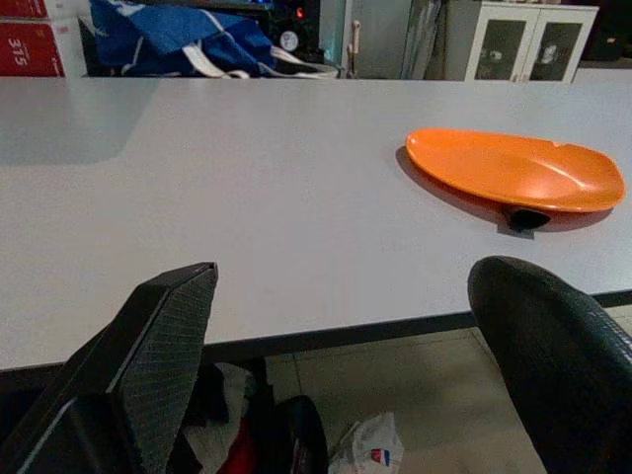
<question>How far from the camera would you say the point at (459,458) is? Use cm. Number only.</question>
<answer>87.0</answer>
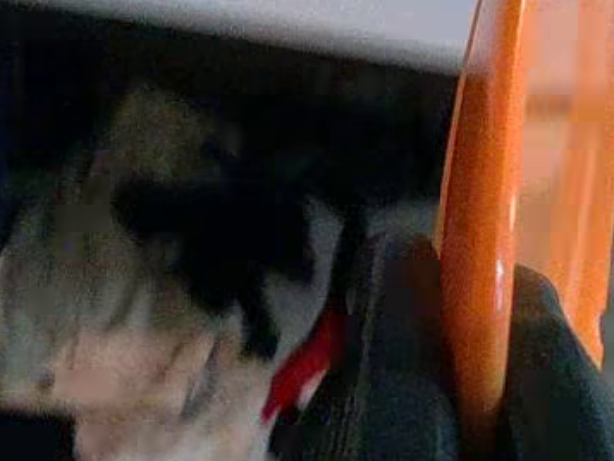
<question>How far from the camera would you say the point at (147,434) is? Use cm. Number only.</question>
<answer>62.9</answer>
